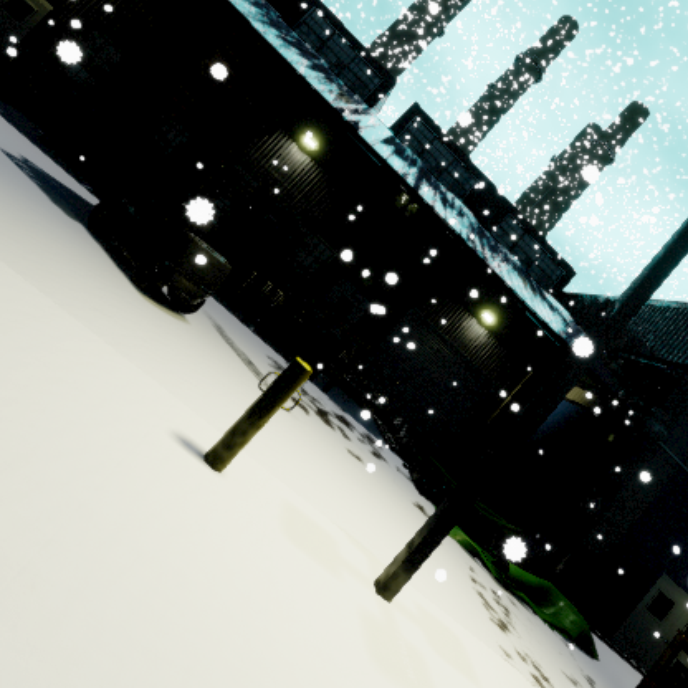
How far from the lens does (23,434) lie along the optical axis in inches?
132

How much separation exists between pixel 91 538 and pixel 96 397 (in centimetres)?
158

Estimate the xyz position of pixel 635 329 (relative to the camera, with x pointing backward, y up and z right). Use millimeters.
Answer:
(-18650, 540, 11041)

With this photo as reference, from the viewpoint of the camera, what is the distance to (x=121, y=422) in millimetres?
4336

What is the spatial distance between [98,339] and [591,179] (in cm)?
500

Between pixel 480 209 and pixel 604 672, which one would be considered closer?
pixel 604 672

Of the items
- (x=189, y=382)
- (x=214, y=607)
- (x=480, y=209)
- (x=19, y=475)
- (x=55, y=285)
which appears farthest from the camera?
(x=480, y=209)

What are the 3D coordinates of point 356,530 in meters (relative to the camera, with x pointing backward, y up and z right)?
(-6.82, -2.29, 0.20)

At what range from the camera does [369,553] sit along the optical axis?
5.96 m

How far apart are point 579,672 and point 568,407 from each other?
11.0 meters

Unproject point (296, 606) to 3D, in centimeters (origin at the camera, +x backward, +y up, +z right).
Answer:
(-395, -183, -30)

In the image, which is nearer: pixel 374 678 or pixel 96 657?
pixel 96 657

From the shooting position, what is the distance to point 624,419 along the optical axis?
15.3 metres

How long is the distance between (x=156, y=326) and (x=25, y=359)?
3.81 metres

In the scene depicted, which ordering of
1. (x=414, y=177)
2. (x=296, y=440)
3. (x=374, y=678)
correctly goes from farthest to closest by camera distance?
1. (x=414, y=177)
2. (x=296, y=440)
3. (x=374, y=678)

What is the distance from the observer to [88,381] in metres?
4.50

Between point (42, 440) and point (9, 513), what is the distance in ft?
2.36

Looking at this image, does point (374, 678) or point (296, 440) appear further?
point (296, 440)

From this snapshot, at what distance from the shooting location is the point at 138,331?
704cm

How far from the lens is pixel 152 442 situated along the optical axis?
4.43 metres

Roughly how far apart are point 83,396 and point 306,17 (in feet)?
72.8

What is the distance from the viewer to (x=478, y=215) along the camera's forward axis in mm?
23077

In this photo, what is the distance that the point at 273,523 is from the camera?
4.79 metres
